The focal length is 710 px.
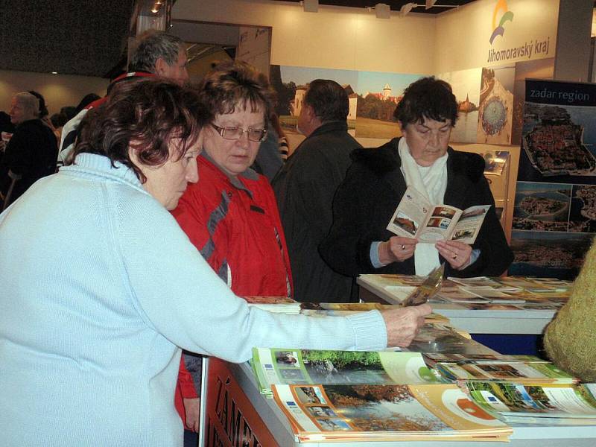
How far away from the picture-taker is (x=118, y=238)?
1393 mm

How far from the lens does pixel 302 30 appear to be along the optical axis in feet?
30.5

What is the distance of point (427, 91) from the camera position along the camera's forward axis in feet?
10.0

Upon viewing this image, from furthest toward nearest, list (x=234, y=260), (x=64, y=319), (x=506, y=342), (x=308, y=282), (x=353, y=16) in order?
(x=353, y=16), (x=308, y=282), (x=506, y=342), (x=234, y=260), (x=64, y=319)

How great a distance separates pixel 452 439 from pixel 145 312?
0.64 m

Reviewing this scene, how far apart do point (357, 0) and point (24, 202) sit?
825 centimetres

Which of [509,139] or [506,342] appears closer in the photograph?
[506,342]

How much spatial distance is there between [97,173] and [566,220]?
5.14 metres

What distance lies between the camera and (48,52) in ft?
54.2

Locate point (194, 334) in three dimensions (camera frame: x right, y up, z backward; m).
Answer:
(-0.21, -0.23, -1.44)

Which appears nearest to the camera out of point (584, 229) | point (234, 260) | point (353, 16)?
point (234, 260)

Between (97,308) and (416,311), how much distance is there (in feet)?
2.57

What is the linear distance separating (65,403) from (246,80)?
1390mm

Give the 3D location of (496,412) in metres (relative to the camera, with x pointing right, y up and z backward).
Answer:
(0.40, -0.38, -1.43)

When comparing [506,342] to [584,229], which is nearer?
[506,342]

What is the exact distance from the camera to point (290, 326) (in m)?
1.62

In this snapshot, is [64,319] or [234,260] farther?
[234,260]

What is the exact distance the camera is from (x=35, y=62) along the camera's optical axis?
16.7 meters

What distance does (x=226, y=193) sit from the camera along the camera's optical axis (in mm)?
2293

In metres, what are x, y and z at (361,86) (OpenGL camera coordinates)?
(0.84, 1.81, -9.38)

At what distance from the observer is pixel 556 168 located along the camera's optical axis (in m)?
5.88

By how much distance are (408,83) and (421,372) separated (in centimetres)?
817

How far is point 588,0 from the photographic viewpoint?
676 cm
